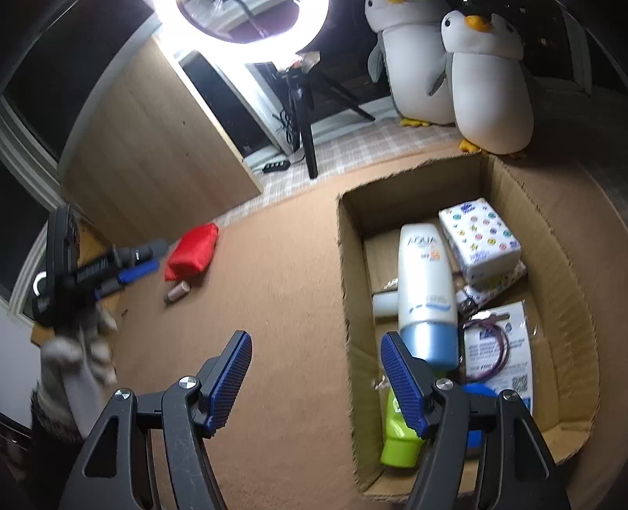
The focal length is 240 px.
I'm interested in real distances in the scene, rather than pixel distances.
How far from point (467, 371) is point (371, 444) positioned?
0.088 m

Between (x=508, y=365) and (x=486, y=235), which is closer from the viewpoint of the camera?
(x=508, y=365)

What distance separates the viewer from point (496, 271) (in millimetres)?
158

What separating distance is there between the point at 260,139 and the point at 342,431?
570 mm

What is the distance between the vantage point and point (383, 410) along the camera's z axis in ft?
0.547

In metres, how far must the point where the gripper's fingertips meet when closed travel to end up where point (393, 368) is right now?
0.047

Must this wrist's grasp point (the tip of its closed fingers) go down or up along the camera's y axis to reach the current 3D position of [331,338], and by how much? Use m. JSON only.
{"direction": "down", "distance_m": 0.029}

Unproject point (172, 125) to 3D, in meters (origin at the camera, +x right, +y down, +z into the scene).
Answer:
(-0.263, -0.272, 0.329)

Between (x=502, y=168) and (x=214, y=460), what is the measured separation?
0.443m

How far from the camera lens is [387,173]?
31.0 cm

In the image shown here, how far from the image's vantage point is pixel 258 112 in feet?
1.272

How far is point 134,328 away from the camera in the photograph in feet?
1.511

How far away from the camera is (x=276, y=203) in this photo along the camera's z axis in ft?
1.300

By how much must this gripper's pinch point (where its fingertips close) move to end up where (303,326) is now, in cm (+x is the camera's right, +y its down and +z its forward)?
(-1.3, 2.1, 12.5)

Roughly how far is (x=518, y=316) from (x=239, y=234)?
0.407m

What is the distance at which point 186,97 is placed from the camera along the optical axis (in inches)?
11.52

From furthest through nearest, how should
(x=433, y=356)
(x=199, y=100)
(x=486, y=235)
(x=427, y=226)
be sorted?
(x=199, y=100)
(x=427, y=226)
(x=486, y=235)
(x=433, y=356)

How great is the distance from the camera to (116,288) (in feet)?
0.794

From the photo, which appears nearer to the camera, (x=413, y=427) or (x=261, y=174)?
(x=413, y=427)

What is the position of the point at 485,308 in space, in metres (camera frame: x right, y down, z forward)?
(0.144, 0.031, 0.166)

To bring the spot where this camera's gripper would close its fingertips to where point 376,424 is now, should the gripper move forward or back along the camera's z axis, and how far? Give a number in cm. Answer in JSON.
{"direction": "forward", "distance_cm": 2.3}

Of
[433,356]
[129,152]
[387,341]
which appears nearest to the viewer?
[387,341]

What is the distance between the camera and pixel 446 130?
305 millimetres

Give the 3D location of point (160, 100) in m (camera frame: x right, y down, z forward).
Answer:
(-0.282, -0.313, 0.287)

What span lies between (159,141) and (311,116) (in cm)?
32.8

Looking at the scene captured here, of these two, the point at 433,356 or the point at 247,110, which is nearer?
the point at 433,356

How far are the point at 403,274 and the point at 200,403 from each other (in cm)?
17.3
